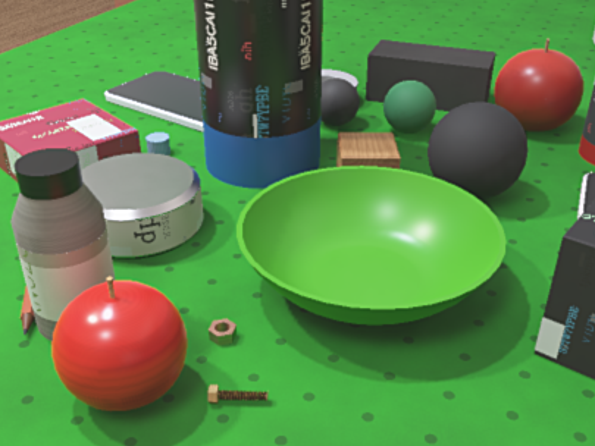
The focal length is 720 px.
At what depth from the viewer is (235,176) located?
0.52 m

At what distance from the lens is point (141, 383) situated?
30.8cm

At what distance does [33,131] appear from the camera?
1.729 feet

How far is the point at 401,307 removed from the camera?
1.115 ft

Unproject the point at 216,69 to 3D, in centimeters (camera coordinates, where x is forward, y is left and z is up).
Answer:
(48.3, 5.4, 10.3)

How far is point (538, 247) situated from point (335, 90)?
21.9 cm

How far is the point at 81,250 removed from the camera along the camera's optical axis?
1.148 ft

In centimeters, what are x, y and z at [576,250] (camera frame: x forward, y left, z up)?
(32.9, -12.8, -1.3)

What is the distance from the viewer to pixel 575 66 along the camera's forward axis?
0.57 metres

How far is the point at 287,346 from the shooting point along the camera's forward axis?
373 millimetres

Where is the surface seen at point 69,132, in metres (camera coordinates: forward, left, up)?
(0.525, 0.167, 0.066)

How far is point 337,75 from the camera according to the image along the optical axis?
0.66 meters

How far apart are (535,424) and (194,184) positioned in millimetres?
246

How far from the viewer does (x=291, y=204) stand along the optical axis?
44.8 centimetres
